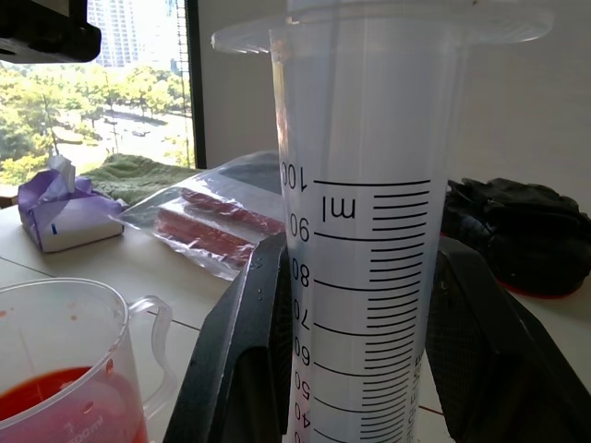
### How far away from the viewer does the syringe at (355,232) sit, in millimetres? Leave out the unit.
66

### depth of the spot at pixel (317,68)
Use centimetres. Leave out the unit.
6.2

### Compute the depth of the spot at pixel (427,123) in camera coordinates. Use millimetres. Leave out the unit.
63

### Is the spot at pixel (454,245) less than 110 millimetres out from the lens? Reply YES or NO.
YES

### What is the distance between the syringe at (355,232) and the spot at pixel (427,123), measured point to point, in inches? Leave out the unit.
0.9

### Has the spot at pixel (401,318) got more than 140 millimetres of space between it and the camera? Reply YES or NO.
NO

